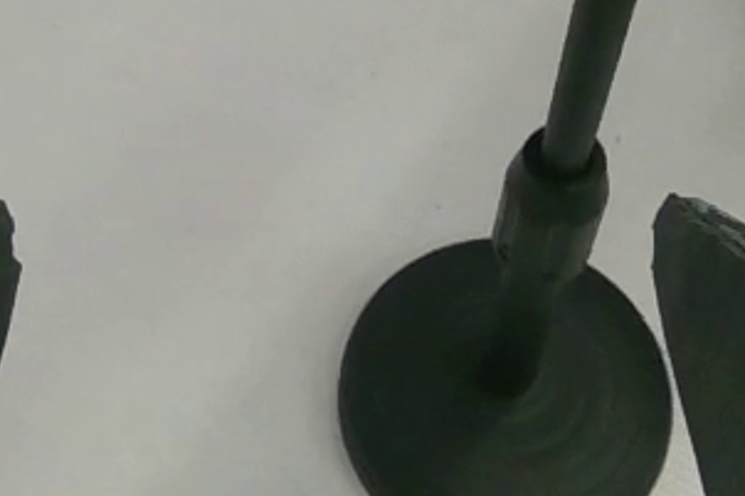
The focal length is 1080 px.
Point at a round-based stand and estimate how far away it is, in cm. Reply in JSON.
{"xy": [509, 477], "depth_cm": 33.3}
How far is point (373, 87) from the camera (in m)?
0.44
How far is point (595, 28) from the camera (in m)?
0.20
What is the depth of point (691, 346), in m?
0.13
